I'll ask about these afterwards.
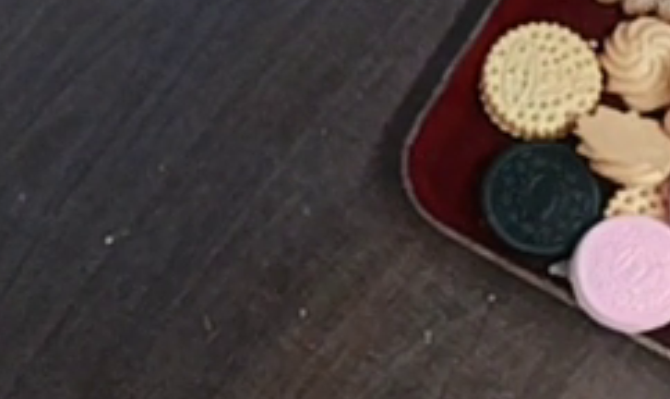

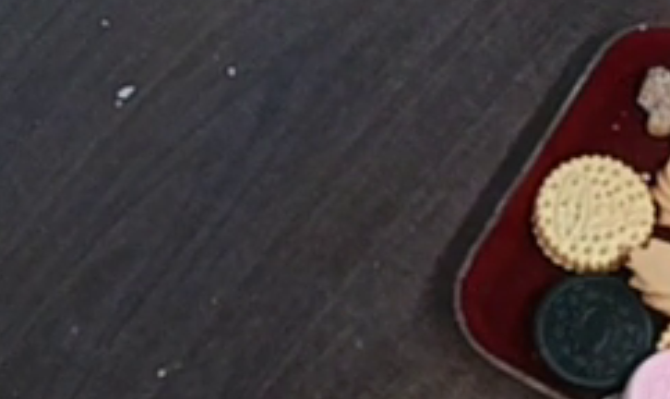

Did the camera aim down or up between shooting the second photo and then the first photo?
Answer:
Down.
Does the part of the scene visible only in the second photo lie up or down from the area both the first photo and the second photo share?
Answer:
Up.
